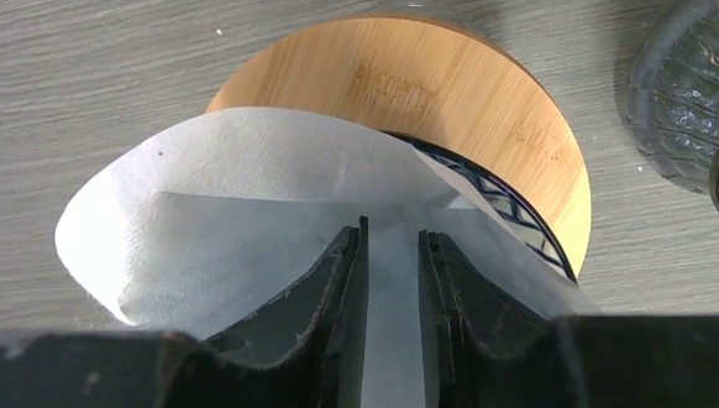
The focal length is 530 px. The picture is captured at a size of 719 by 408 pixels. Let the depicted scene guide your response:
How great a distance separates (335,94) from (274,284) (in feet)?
0.179

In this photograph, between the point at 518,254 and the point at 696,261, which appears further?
the point at 696,261

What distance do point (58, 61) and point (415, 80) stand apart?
256mm

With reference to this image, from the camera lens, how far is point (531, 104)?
0.447 feet

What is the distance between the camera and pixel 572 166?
141 mm

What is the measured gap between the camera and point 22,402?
0.033 metres

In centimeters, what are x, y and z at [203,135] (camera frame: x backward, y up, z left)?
(-13.8, 1.8, 3.9)

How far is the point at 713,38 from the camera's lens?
0.207m

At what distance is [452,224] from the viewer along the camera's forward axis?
0.451ft

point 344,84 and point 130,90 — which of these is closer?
point 344,84

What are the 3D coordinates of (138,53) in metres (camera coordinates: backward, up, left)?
(-0.300, 0.083, 0.121)

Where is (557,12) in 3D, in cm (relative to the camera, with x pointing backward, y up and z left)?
(-25.4, 9.6, -9.9)

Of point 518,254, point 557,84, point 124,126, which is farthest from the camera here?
point 124,126

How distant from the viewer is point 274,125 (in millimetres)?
136

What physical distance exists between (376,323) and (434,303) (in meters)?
0.046

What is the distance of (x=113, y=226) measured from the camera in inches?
5.89

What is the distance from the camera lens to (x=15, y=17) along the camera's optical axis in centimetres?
30.3

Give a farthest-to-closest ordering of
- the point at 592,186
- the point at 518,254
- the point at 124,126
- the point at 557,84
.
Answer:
the point at 124,126 > the point at 592,186 > the point at 557,84 > the point at 518,254

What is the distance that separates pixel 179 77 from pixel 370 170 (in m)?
0.202

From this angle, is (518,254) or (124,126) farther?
(124,126)

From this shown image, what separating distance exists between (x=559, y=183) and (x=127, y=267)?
0.391ft

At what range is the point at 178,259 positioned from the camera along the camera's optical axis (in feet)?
0.486

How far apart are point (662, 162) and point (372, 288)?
184 millimetres
